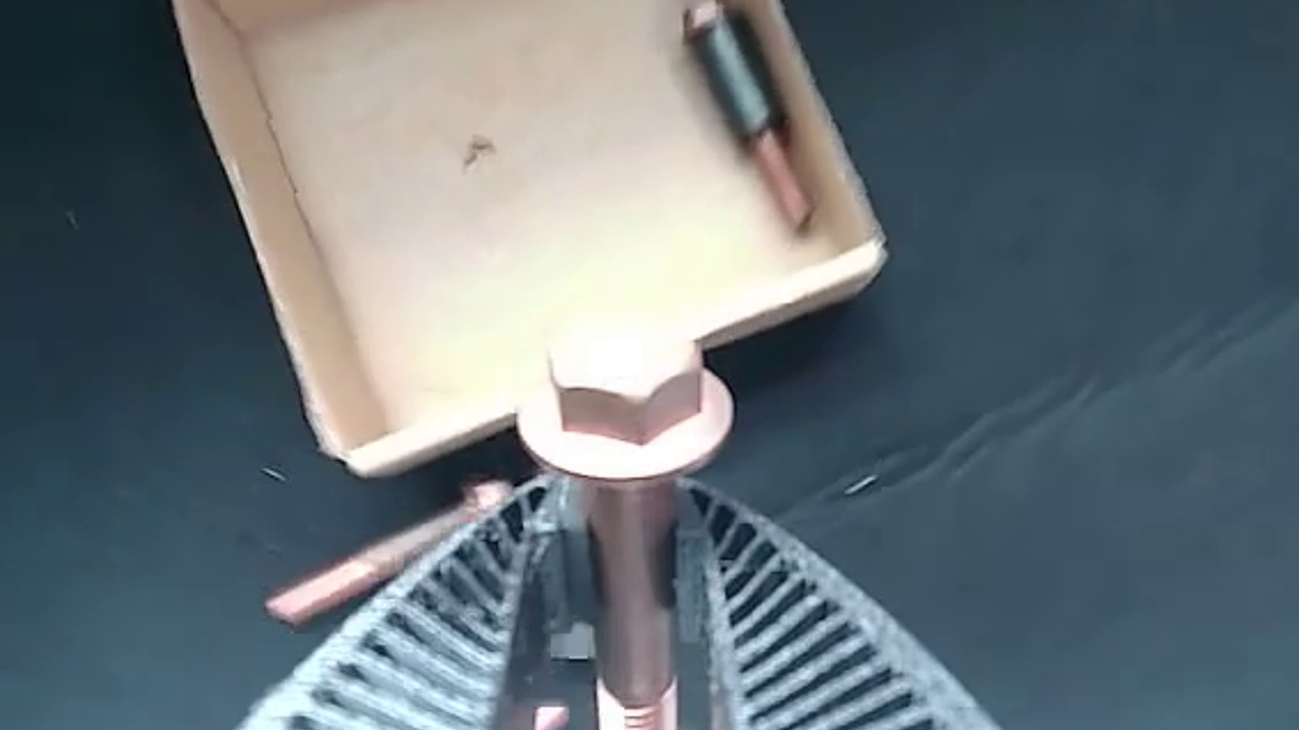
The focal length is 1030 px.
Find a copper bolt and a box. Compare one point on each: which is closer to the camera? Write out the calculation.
Copper bolt: pixel (618, 607), depth: about 12.5 cm
Box: pixel (242, 127), depth: about 31.2 cm
Compare the depths: 12.5 < 31.2
Answer: copper bolt
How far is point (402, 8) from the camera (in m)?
0.345
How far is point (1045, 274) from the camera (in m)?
0.337
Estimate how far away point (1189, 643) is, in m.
0.315
